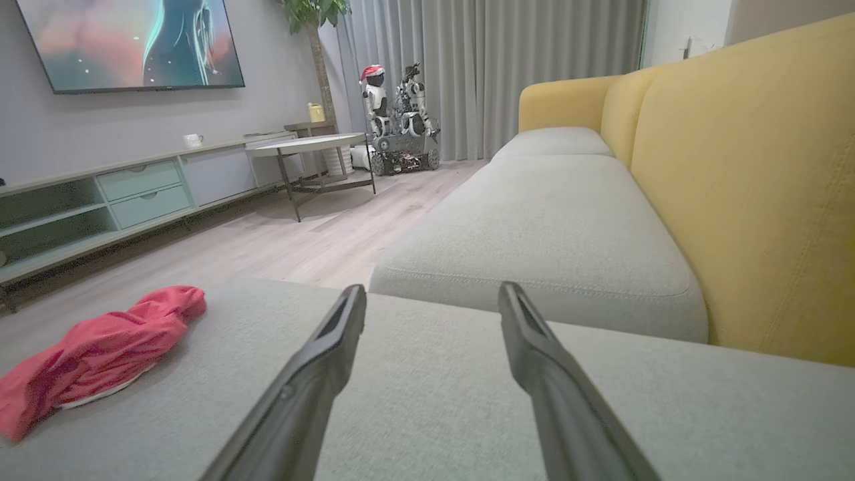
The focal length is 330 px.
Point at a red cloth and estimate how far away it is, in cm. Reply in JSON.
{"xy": [111, 346], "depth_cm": 31.2}
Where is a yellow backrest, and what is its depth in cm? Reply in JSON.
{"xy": [743, 169], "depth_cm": 44.0}
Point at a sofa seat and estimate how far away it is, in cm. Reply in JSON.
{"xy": [548, 224], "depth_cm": 63.7}
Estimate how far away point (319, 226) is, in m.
1.98
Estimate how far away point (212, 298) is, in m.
0.50
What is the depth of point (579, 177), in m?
0.96
